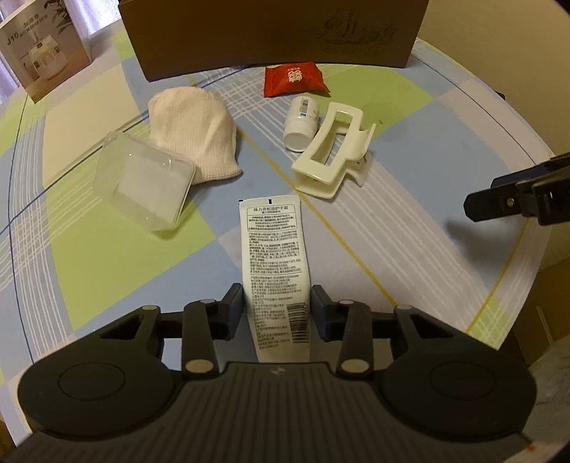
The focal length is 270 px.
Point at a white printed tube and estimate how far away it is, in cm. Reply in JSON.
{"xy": [274, 278], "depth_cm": 15.8}
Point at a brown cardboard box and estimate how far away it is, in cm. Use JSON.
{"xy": [274, 32], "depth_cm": 23.2}
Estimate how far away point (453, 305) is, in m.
0.160
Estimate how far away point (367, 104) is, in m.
0.245
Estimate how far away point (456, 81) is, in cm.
27.6
